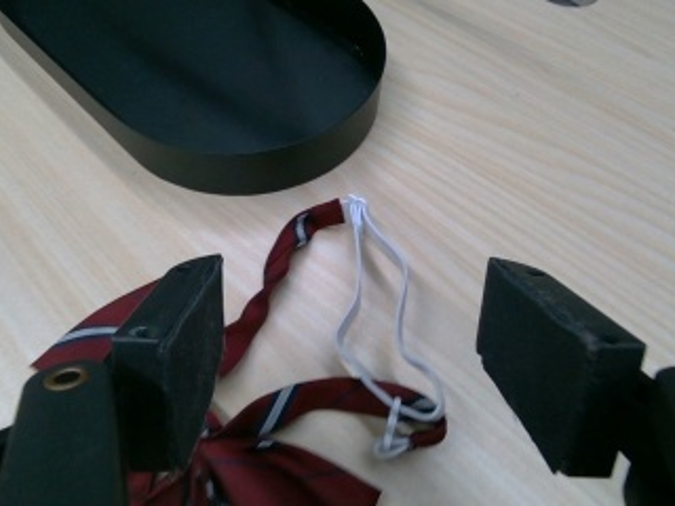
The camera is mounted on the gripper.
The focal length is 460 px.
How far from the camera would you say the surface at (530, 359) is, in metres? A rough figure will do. 0.08m.
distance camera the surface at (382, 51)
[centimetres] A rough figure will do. 25cm.
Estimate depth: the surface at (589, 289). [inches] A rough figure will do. 8in.
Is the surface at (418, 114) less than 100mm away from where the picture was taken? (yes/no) No.
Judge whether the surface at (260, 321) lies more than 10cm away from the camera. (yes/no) Yes.
